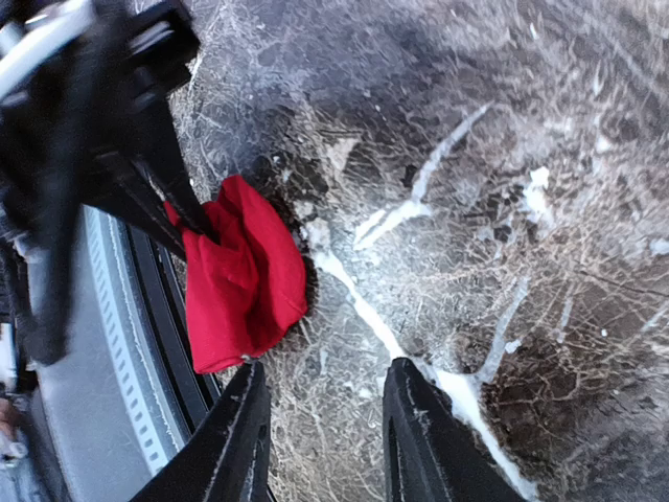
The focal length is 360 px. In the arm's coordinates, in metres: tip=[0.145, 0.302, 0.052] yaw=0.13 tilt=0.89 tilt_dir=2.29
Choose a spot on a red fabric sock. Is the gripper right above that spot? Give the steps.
Red fabric sock: pixel (247, 277)
Going straight down, the gripper lands at: (409, 348)
Error right in the picture ≈ -0.065 m
Error up in the picture ≈ 0.026 m
Picture right, in the arm's axes = (cos(yaw), sin(yaw)) = (cos(0.13), sin(0.13)) = (0.992, 0.130)
Picture up, in the arm's axes = (-sin(yaw), cos(yaw)) = (-0.130, 0.992)
Move = error right * picture right + error up * picture up = -0.065 * (0.992, 0.130) + 0.026 * (-0.130, 0.992) = (-0.068, 0.017) m
Goal = tip + move = (0.145, 0.302) + (-0.068, 0.017) = (0.077, 0.319) m
Length of the move = sqrt((-0.068)^2 + 0.017^2) = 0.070 m
Lined up (within 0.02 m)? 0.070 >= 0.02, so no
